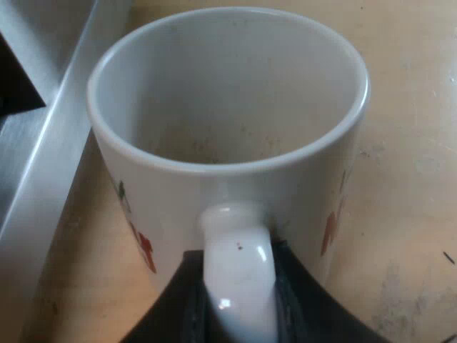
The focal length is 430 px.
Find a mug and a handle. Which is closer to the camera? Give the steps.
Mug: at (227, 110), depth ≈ 18.0 cm
Handle: at (238, 264), depth ≈ 9.4 cm
Depths: 9.4 < 18.0
Closer to the camera: handle
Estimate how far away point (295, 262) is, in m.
0.096
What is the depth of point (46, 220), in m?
0.198
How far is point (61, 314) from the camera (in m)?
0.203
